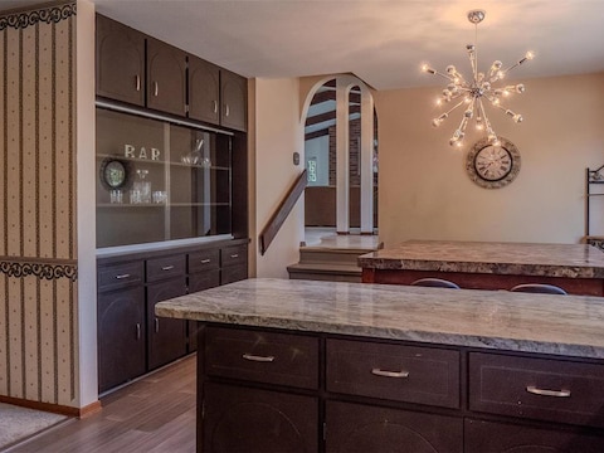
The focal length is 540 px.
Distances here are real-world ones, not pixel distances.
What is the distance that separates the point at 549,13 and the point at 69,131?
10.1 feet

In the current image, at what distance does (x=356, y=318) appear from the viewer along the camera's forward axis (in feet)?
5.53

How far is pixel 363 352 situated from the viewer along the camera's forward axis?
1628 mm

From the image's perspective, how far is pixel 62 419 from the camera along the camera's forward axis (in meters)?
3.18

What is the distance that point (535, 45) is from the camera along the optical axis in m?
4.15

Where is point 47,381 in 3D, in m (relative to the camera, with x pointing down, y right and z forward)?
(0.96, -1.58, 3.31)

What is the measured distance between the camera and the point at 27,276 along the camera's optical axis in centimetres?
334

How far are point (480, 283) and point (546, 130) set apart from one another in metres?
2.81

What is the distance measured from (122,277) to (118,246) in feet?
1.11

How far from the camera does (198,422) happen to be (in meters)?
1.87

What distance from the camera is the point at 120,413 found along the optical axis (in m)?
3.28

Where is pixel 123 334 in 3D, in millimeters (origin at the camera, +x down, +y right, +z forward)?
(733, -1214, 3650)

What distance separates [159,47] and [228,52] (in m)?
0.58

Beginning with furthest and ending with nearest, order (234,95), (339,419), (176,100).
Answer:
1. (234,95)
2. (176,100)
3. (339,419)

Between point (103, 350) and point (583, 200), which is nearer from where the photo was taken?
point (103, 350)

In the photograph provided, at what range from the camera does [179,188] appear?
466cm

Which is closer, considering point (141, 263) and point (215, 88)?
point (141, 263)

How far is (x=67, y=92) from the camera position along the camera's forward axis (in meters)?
3.20

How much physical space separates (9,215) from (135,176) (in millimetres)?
997

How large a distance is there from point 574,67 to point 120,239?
421 cm

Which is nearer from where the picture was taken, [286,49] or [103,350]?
[103,350]

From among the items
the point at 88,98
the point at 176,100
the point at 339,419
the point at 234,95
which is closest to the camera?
the point at 339,419

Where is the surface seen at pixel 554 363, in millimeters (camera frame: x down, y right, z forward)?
(365, 673, 1436)
